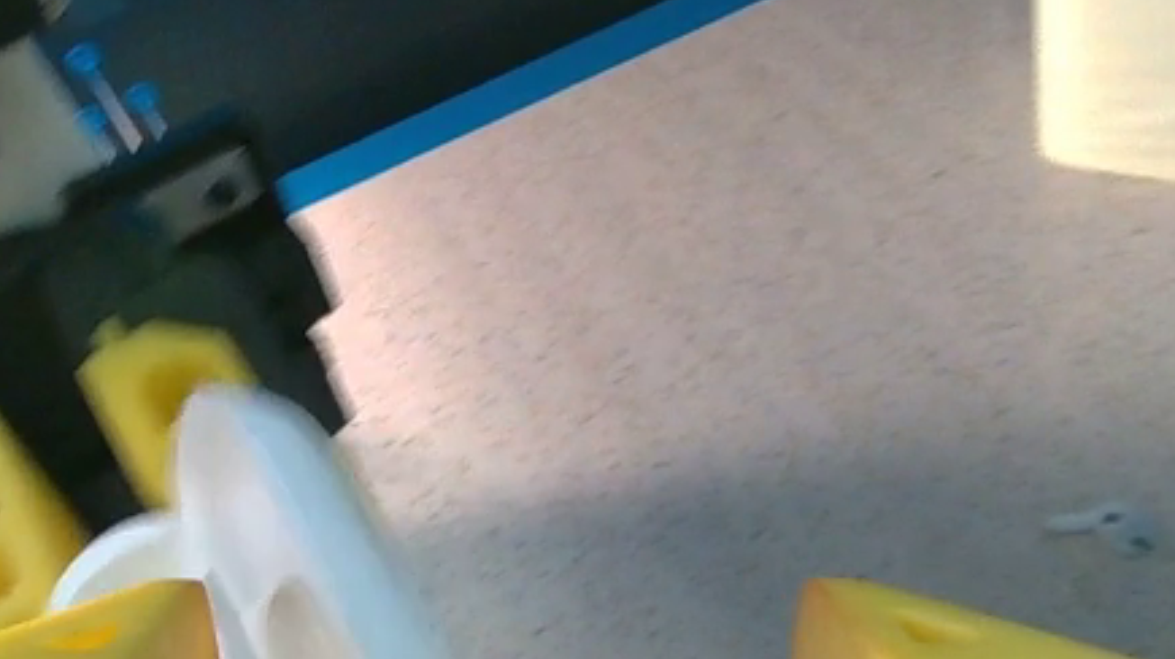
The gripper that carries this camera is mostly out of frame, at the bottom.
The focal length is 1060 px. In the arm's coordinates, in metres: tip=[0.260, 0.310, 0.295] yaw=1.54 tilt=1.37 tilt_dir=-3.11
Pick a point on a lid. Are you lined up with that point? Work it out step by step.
Lid: pixel (295, 638)
Where the gripper would land, going straight down: below the picture
Gap right in the picture ≈ -0.023 m
Gap up in the picture ≈ 0.007 m
Picture right, in the arm's axes = (cos(yaw), sin(yaw)) = (cos(1.54), sin(1.54)) = (0.031, 1.000)
Picture up, in the arm's axes = (-sin(yaw), cos(yaw)) = (-1.000, 0.031)
Move = gap right × picture right + gap up × picture up = -0.023 × (0.031, 1.000) + 0.007 × (-1.000, 0.031) = (-0.008, -0.023) m
Goal = tip + move = (0.260, 0.310) + (-0.008, -0.023) = (0.252, 0.287) m
Length of the move = √((-0.008)² + (-0.023)²) = 0.024 m
Lined up (within 0.02 m)? 0.024 ≥ 0.02, so no
